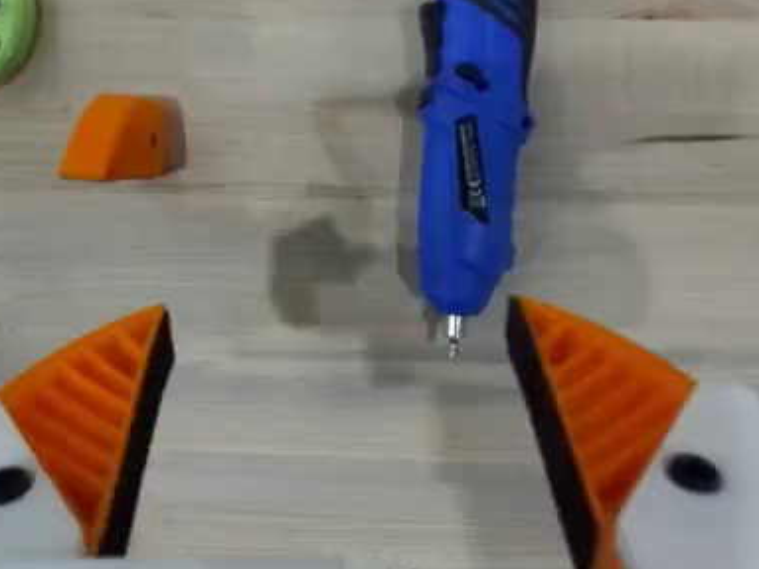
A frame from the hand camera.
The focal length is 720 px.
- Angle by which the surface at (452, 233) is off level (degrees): 12
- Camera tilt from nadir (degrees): 11
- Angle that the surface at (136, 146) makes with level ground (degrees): 87
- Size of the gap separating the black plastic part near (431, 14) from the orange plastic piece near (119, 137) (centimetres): 12.8
